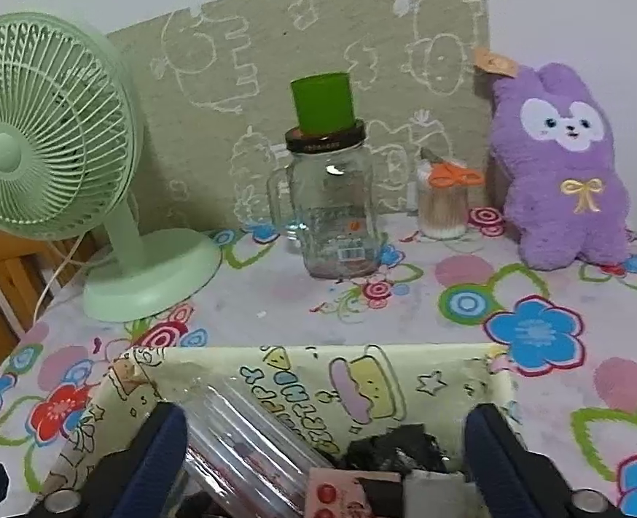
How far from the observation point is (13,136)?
0.933 feet

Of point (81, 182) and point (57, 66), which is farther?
point (81, 182)

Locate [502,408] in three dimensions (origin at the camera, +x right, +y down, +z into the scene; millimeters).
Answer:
(72, 57, 158)

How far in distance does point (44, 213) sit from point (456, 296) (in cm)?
36.6

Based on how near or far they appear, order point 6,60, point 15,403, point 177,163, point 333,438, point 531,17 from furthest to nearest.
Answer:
1. point 177,163
2. point 531,17
3. point 15,403
4. point 6,60
5. point 333,438

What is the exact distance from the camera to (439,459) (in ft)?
0.625

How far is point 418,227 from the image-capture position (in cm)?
48.8

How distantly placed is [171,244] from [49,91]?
257 mm

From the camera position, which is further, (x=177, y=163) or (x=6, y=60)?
(x=177, y=163)

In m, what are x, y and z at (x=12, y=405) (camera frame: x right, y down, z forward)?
(-0.291, 0.132, 0.336)

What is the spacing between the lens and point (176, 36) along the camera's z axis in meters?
0.457

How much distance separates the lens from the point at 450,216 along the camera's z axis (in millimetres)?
451

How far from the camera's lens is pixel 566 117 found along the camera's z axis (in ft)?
1.233

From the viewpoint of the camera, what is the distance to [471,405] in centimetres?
19.9

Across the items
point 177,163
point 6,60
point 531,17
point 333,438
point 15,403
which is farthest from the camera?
point 177,163

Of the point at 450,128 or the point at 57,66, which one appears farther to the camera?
the point at 450,128

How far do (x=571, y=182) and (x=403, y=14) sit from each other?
245 millimetres

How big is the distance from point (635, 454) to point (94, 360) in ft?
1.459

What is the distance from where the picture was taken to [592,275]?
1.206 feet

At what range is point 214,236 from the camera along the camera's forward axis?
55.9cm

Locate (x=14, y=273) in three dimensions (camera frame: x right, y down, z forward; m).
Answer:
(-0.502, 0.015, 0.619)

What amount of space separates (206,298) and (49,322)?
203 millimetres

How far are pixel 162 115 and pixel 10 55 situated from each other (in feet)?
0.834
